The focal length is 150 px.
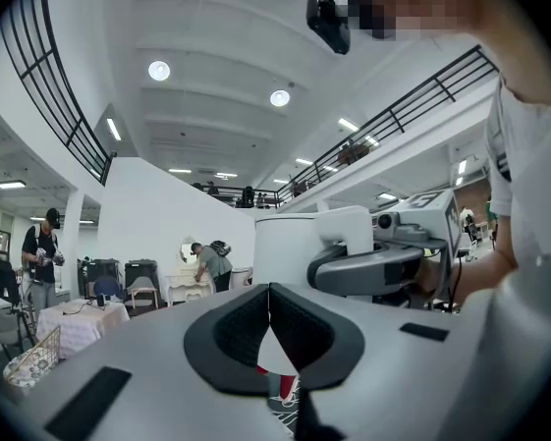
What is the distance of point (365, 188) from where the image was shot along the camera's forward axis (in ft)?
11.201

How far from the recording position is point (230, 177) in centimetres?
623.3

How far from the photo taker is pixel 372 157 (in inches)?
101.58

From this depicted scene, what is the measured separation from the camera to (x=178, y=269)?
2610 millimetres

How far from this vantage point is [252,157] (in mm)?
5652

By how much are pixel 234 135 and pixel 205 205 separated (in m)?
2.758

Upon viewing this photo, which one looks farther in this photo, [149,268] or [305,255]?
[149,268]

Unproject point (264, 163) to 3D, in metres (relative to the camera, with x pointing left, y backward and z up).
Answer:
(0.446, -5.971, 2.405)

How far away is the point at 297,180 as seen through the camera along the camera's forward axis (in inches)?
215.83

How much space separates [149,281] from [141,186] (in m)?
2.161

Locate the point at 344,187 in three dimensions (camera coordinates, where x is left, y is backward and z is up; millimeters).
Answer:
(-1640, -3314, 791)

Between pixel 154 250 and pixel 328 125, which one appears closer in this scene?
pixel 154 250

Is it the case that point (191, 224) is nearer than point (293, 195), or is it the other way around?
point (191, 224)

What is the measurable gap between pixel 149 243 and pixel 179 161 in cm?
408.8

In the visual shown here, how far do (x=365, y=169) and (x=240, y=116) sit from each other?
146.91 inches

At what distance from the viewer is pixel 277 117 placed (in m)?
3.978

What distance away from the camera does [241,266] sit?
3385 mm
